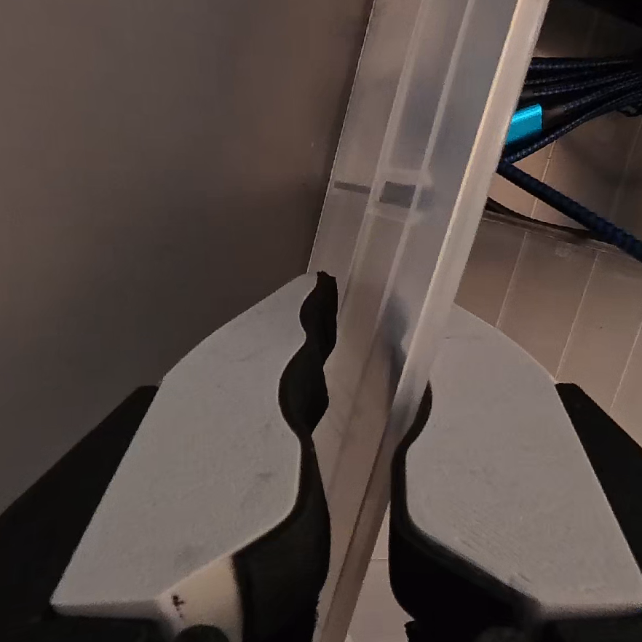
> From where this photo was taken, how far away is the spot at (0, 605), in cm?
6.6 cm, roughly.
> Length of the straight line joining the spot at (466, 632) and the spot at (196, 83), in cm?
About 14.8 cm apart.
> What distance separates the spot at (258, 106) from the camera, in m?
Estimated at 0.169 m.
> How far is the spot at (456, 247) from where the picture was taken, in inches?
Approximately 3.6 in.
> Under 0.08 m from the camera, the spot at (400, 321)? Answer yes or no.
no
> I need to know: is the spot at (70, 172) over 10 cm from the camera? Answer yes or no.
yes
